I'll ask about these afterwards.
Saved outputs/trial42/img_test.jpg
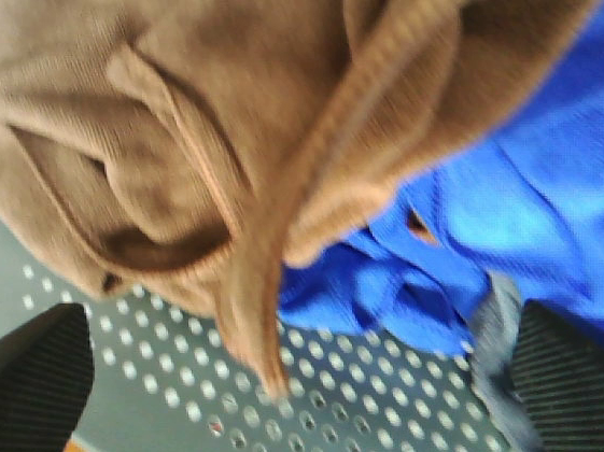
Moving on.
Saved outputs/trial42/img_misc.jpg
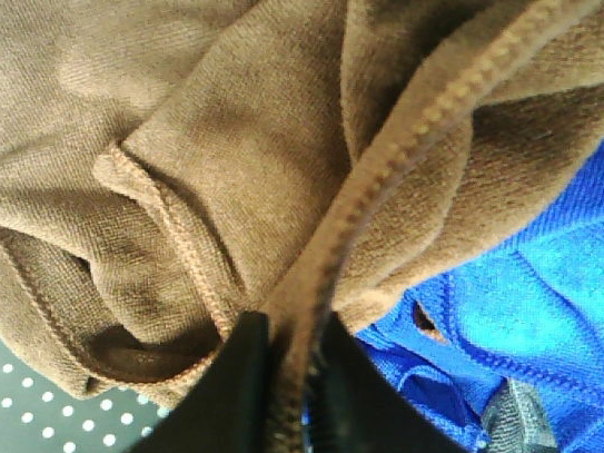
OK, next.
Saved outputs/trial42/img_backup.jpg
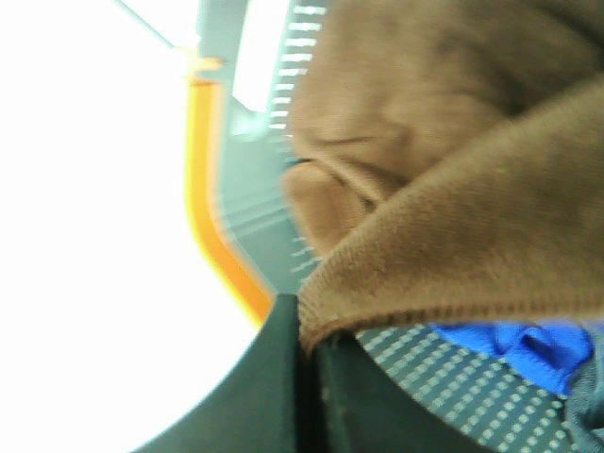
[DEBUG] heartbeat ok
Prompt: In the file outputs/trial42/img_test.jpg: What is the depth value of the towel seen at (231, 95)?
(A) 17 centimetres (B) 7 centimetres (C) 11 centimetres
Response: (A) 17 centimetres

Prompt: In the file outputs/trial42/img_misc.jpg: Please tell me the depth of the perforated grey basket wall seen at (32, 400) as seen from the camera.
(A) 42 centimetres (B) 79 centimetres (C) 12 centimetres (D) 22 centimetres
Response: (D) 22 centimetres

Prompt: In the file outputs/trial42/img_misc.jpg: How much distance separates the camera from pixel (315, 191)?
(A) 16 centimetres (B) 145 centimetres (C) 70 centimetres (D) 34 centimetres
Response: (A) 16 centimetres

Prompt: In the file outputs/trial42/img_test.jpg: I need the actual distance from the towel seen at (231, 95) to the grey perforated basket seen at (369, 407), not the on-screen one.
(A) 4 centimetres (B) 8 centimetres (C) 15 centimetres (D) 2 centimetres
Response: (C) 15 centimetres

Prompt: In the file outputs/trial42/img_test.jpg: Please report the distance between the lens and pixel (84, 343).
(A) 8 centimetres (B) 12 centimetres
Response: (B) 12 centimetres

